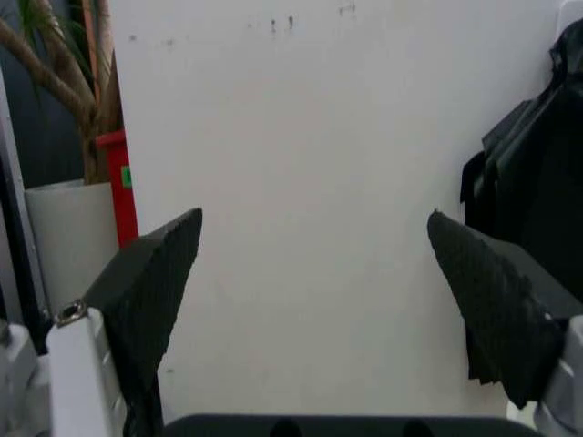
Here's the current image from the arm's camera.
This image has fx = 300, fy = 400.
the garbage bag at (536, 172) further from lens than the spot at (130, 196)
nope
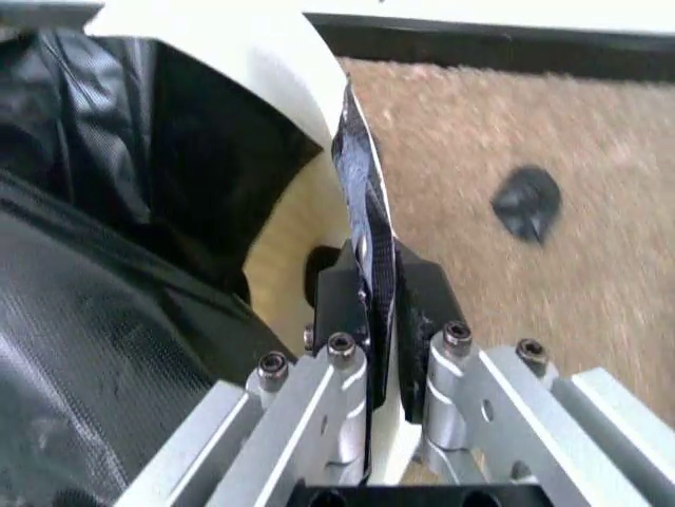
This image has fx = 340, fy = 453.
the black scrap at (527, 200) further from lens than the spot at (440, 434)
yep
